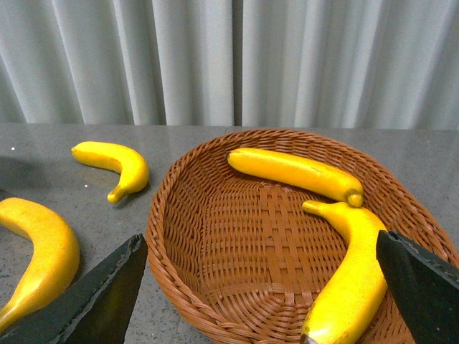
Q: Give the horizontal offset in the image from the fingertips to the smooth bright-yellow banana at pixel 318,177.
A: right 10.2 centimetres
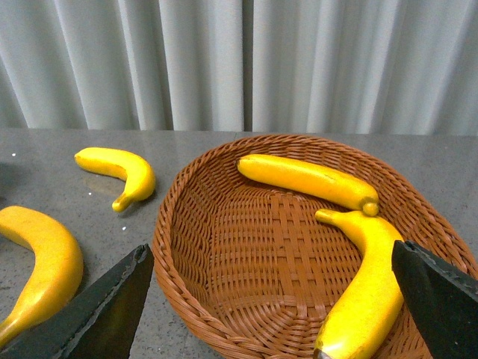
Q: Give the horizontal offset in the image from the fingertips to the smooth bright-yellow banana at pixel 324,182.
A: right 9.5 centimetres
